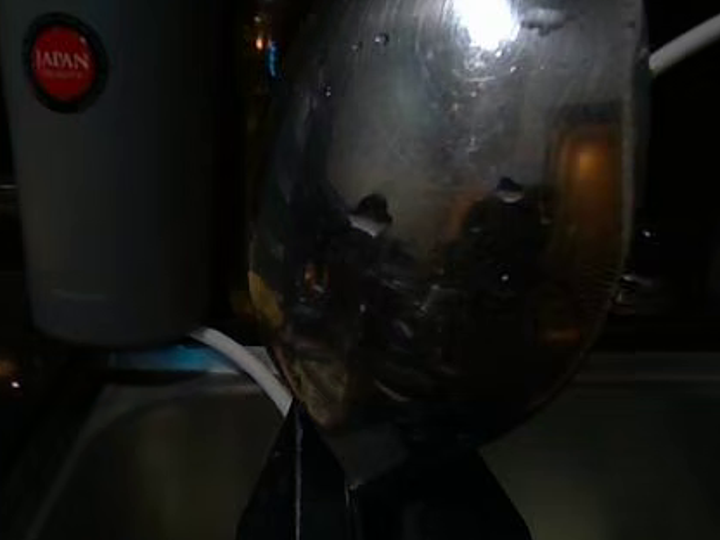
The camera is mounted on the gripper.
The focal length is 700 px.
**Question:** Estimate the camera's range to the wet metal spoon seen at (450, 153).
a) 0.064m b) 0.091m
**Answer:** a

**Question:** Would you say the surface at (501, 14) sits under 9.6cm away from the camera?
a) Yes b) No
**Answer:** a

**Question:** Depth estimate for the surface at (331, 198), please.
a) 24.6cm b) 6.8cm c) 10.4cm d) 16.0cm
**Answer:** b

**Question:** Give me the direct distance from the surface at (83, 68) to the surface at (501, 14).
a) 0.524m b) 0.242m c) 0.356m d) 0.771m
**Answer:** c

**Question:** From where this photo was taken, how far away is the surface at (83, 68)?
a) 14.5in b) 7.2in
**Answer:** a

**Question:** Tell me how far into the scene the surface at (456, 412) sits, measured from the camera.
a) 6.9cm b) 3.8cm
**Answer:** a

